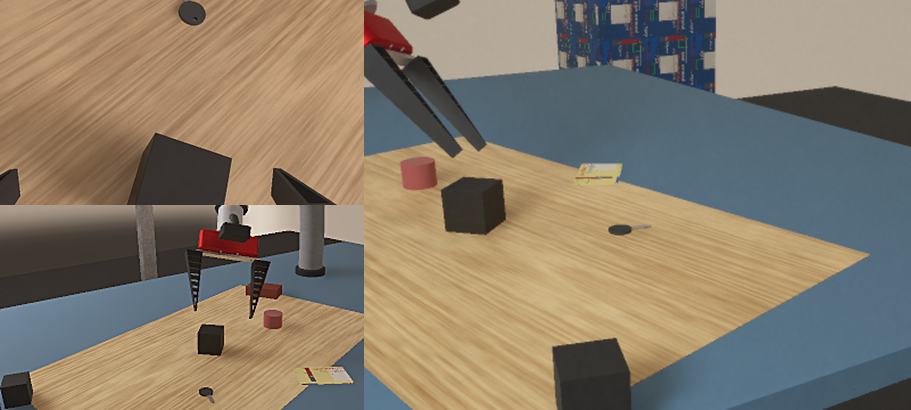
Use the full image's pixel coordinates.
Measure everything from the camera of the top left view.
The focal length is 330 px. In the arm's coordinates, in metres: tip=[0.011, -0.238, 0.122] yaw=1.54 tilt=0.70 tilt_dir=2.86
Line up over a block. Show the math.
Block: at (179, 191)
Spot straight below the gripper: (126, 202)
Gap right in the image ~ 0.022 m
Gap up in the image ~ 0.001 m
Image right, in the arm's axes = (cos(yaw), sin(yaw)) = (cos(1.54), sin(1.54)) = (0.031, 1.000)
Image up, in the arm's axes = (-sin(yaw), cos(yaw)) = (-1.000, 0.031)
Move = gap right * image right + gap up * image up = 0.022 * (0.031, 1.000) + 0.001 * (-1.000, 0.031) = (0.000, 0.022) m
New position = tip + move = (0.011, -0.238) + (0.000, 0.022) = (0.011, -0.216) m
Length of the move = sqrt(0.000**2 + 0.022**2) = 0.022 m
Lined up before the move (within 0.02 m)? 0.022 >= 0.02, so no
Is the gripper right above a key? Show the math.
Key: at (190, 9)
Spot straight below the gripper: (126, 202)
Gap right in the image ~ 0.047 m
Gap up in the image ~ 0.155 m
Image right, in the arm's axes = (cos(yaw), sin(yaw)) = (cos(1.54), sin(1.54)) = (0.031, 1.000)
Image up, in the arm's axes = (-sin(yaw), cos(yaw)) = (-1.000, 0.031)
Move = gap right * image right + gap up * image up = 0.047 * (0.031, 1.000) + 0.155 * (-1.000, 0.031) = (-0.154, 0.052) m
New position = tip + move = (0.011, -0.238) + (-0.154, 0.052) = (-0.143, -0.186) m
Length of the move = sqrt((-0.154)**2 + 0.052**2) = 0.163 m
Lined up (within 0.02 m)? 0.163 >= 0.02, so no
